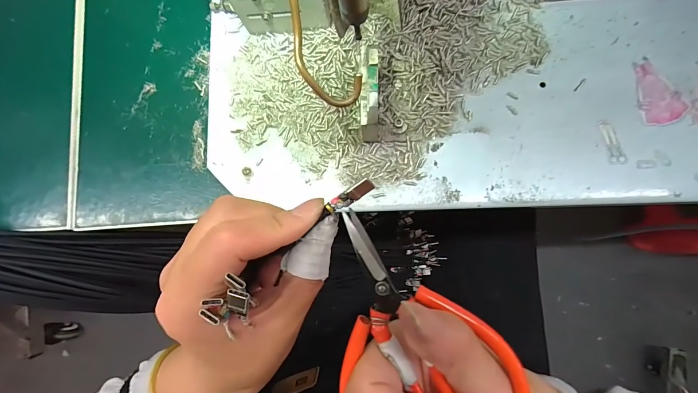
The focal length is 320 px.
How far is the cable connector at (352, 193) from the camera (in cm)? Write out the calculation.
Endpoints: (326, 210), (372, 182)
True span ~ 2.3 cm
Apparent span = sqrt((372 - 326)**2 + (210 - 182)**2) = 54 px
Distance = focal length * true span / apparent span = 320 * 2.3 / 54 = 13.6 cm
